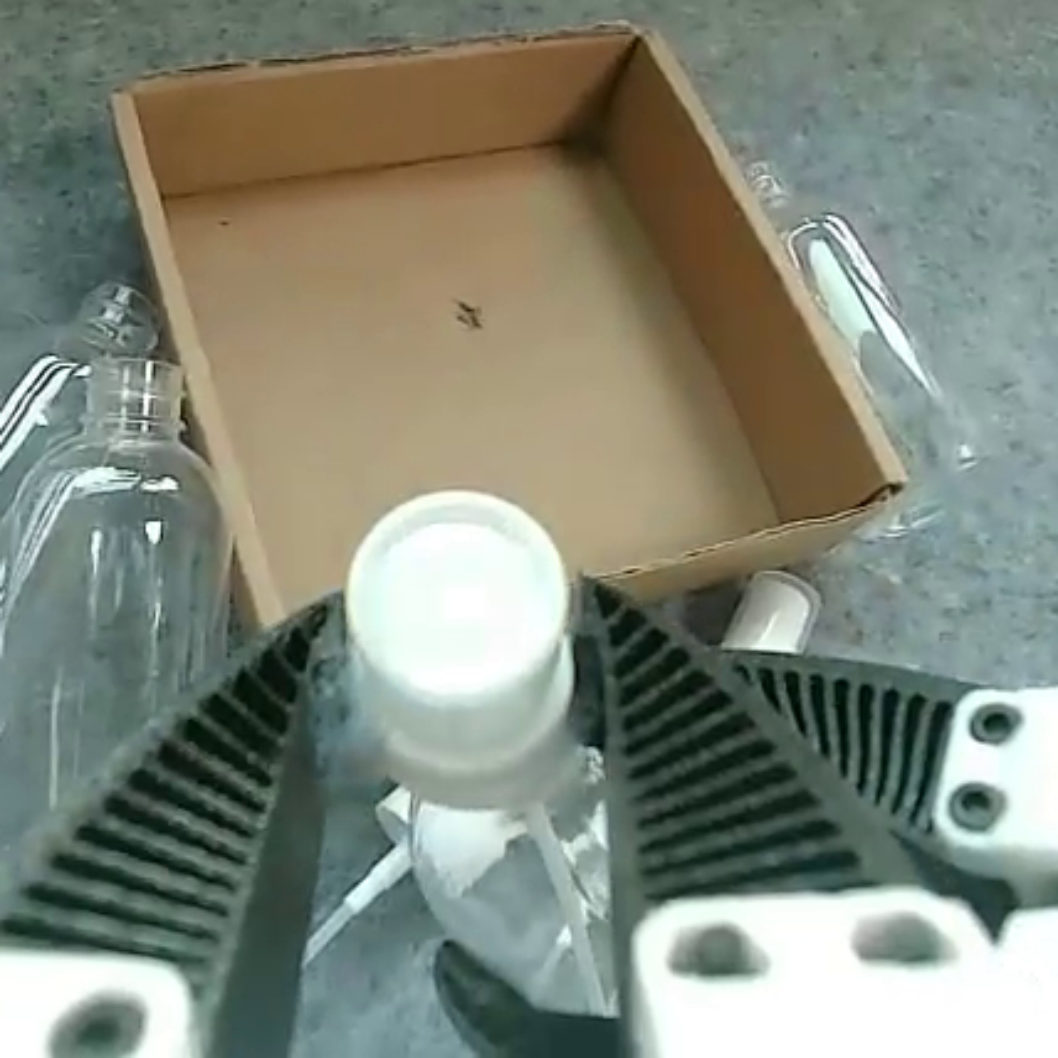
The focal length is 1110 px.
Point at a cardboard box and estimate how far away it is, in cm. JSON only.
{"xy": [480, 265], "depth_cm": 29.4}
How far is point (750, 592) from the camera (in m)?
0.26
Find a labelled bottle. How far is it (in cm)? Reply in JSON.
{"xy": [112, 624], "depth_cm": 23.9}
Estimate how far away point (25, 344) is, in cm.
26.3
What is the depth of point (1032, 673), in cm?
26.6
